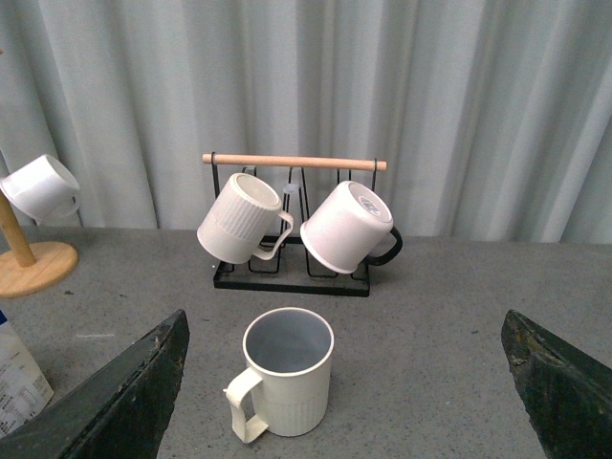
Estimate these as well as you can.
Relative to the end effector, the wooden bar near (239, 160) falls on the left.
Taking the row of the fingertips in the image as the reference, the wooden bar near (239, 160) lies above it.
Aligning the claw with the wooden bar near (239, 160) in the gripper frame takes 0.102 m to the left and 0.104 m down.
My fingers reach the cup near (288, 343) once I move 0.028 m to the left, 0.236 m down and 0.218 m forward.
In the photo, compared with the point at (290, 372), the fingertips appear higher.
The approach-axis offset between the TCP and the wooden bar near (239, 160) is 0.426 m.
